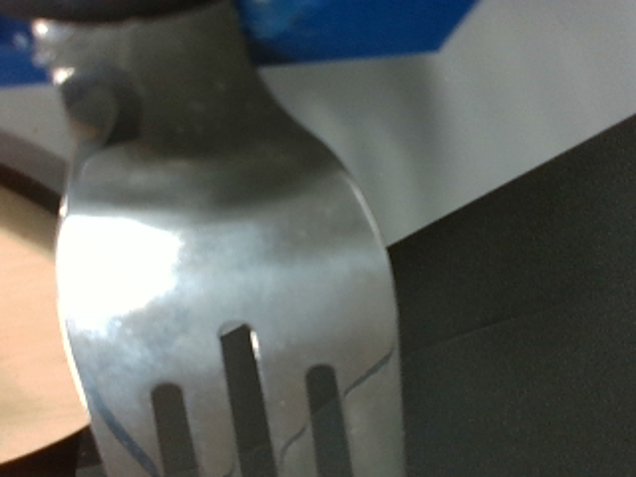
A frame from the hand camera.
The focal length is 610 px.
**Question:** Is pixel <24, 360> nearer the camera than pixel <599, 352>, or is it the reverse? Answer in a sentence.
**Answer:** Comparing how far pixel <24, 360> and pixel <599, 352> are from the camera, the nearer is pixel <24, 360>.

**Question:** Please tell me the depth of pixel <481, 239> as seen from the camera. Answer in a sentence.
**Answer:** Pixel <481, 239> has a depth from the camera of 0.310 meters.

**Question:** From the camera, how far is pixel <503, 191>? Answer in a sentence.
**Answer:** Relative to the camera, pixel <503, 191> sits at a depth of 0.318 meters.

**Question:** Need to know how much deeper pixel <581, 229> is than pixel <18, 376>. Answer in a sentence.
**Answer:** Relative to pixel <18, 376>, pixel <581, 229> is further back by 0.152 meters.

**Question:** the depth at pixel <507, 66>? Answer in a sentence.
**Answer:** The distance from the camera to pixel <507, 66> is 0.110 meters.

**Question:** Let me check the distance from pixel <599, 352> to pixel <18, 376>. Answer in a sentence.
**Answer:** Between pixel <599, 352> and pixel <18, 376>, the distance is 0.218 meters.

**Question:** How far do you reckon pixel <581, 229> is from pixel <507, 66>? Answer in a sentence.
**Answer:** The distance of pixel <581, 229> from pixel <507, 66> is about 0.197 meters.

